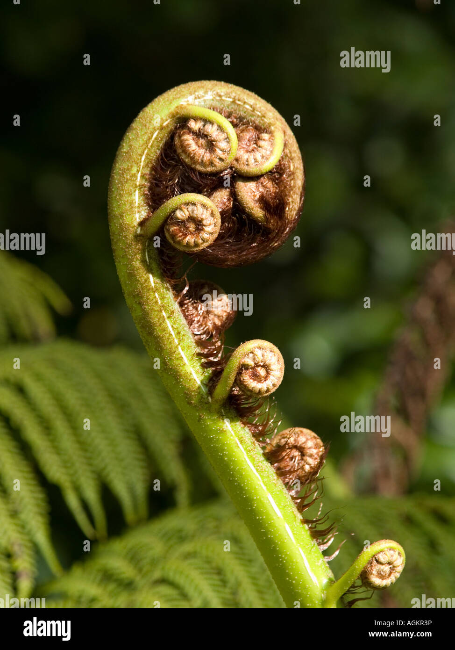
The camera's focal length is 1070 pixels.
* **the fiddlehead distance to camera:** 31.7 cm
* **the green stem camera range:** 28.9 cm
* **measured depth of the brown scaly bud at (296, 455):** 30.0 cm
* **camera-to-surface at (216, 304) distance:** 31.4 cm
